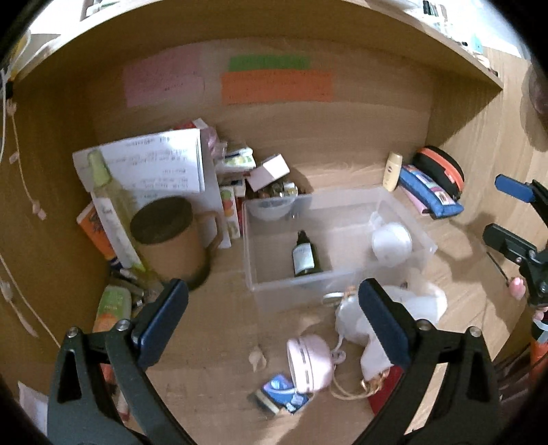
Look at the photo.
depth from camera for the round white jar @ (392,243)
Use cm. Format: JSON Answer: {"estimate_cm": 26.4}
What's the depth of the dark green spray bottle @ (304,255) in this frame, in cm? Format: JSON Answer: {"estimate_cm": 27.9}
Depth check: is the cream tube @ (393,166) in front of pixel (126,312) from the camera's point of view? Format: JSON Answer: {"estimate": false}
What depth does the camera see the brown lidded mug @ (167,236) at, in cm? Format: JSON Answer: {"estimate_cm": 22.0}
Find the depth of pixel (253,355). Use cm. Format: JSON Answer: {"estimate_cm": 20.5}
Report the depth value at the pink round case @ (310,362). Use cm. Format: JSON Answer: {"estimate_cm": 15.5}
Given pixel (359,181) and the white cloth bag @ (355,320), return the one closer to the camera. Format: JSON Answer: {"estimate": "white cloth bag @ (355,320)"}
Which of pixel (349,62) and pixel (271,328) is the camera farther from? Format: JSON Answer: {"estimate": "pixel (349,62)"}
